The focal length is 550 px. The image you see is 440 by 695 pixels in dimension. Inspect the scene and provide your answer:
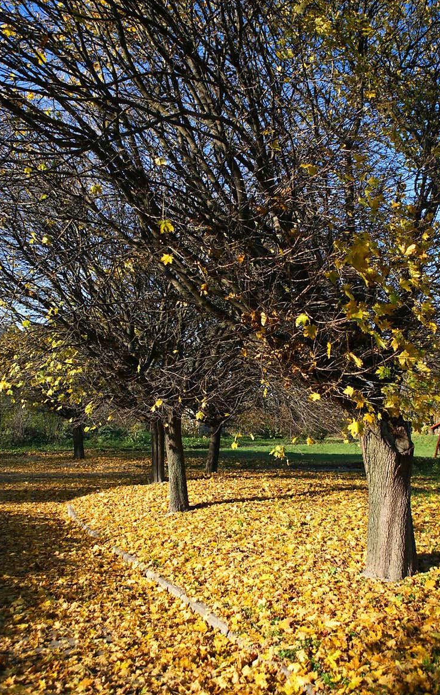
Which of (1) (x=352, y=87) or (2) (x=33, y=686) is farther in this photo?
(1) (x=352, y=87)

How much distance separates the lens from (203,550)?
716cm

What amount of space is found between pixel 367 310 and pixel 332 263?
50 cm

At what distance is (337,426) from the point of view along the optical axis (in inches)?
417

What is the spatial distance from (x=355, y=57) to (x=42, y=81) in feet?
9.87

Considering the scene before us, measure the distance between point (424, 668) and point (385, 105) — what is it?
4.75 meters

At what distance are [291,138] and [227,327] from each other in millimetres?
3552

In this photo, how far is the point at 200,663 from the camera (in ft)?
14.2

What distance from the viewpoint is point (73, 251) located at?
6.92 m

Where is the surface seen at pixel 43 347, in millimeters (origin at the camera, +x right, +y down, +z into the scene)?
(-2734, -3, 8479)

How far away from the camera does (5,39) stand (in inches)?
165

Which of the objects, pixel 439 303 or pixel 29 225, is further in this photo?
pixel 29 225

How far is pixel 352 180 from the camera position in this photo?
168 inches

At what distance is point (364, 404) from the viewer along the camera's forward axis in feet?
15.0

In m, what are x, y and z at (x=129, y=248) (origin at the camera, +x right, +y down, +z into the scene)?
(-1.13, -1.23, 6.88)

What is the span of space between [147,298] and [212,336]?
1.91 metres

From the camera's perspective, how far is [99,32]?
548 centimetres

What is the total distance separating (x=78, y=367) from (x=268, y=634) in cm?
588

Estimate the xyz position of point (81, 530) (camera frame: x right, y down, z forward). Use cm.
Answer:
(-248, 330, 974)

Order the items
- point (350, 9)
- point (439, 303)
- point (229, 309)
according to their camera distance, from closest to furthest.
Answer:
point (439, 303) → point (350, 9) → point (229, 309)

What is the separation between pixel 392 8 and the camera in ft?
20.0

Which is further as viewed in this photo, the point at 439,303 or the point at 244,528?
the point at 244,528

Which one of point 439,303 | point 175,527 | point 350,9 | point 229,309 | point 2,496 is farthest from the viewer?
point 2,496
